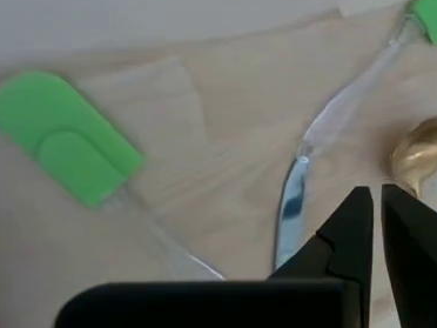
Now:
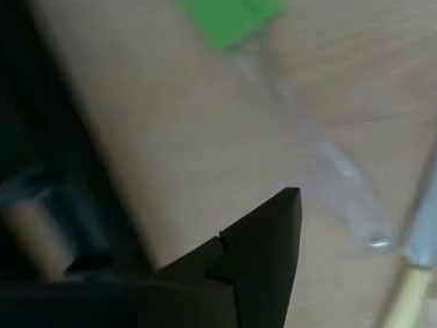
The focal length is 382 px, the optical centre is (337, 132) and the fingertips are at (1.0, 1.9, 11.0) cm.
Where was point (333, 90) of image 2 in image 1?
[190, 213]
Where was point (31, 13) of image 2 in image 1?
out of view
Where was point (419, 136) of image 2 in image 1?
[262, 232]
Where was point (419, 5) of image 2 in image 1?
[240, 145]
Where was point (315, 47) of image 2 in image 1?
[171, 186]
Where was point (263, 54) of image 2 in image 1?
[129, 197]
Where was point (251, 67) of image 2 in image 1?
[121, 209]
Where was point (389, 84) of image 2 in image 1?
[231, 200]
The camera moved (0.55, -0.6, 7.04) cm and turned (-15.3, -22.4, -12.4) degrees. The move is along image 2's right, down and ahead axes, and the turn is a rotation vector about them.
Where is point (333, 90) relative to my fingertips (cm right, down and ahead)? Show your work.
Same point in image 1: (190, 213)
Lens distortion: small, but the parallax is too slight for a reliable depth
Depth: about 15.4 cm
Right of the camera = (x - centre x) * depth / focal length = (333 - 337) * 15.4 / 382 = -0.2 cm
Down from the camera = (y - centre y) * depth / focal length = (90 - 132) * 15.4 / 382 = -1.7 cm
Offset = (right, down, depth) - fingertips = (-0.2, -1.7, 15.4) - (1.0, 1.9, 11.0) = (-1.2, -3.6, 4.4) cm
Between the fingers? no
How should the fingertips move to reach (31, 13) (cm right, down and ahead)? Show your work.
Same point in image 1: out of view, so can't triangulate
Depth: about 13.9 cm
Right of the camera: about -11.3 cm
Down from the camera: about -4.4 cm
Offset = (right, down, depth) - fingertips = (-11.3, -4.4, 13.9) - (1.0, 1.9, 11.0) = (-12.3, -6.3, 2.9) cm
Between the fingers? no
